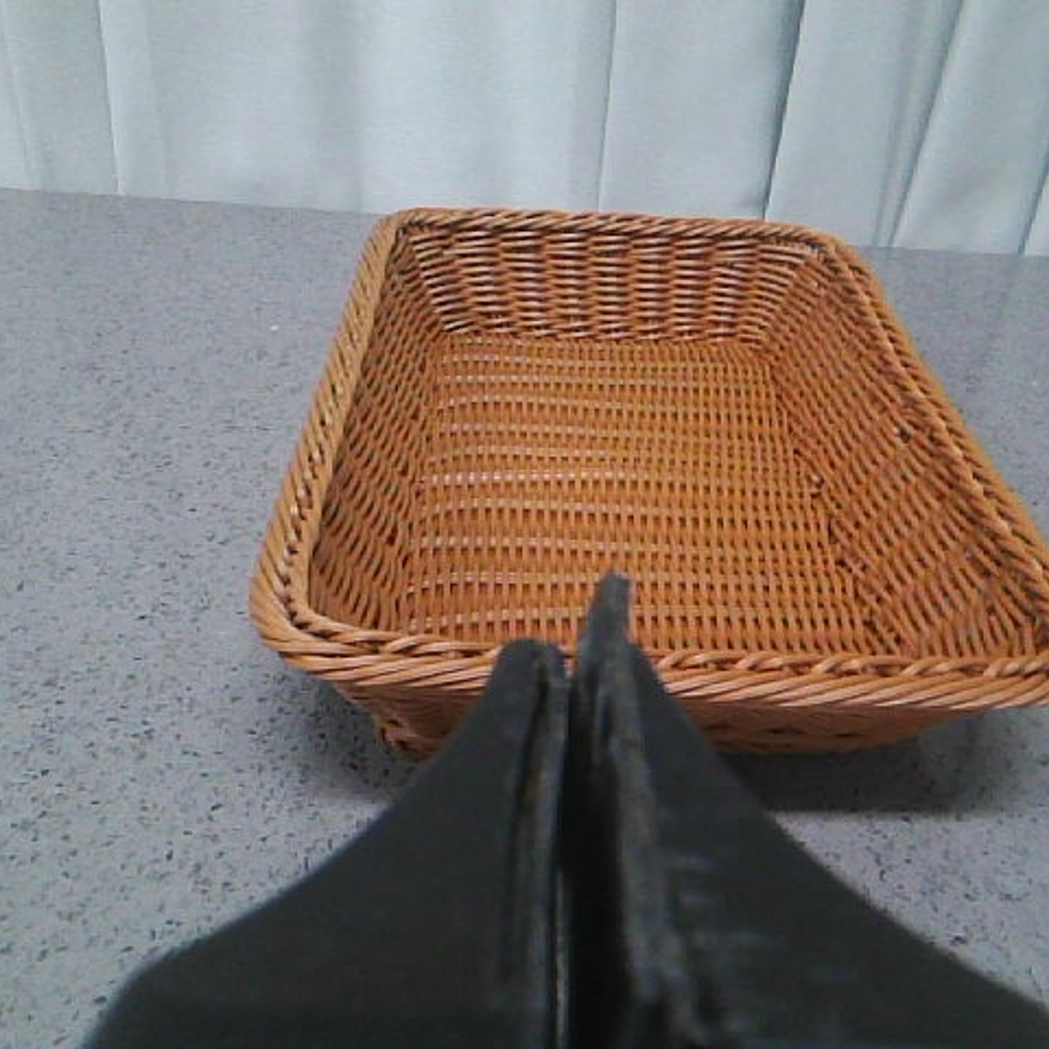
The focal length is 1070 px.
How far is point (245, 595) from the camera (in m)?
0.393
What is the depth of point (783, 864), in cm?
7.4
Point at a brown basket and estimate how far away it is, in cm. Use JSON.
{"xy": [691, 405], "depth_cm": 51.5}
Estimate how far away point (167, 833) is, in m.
0.307
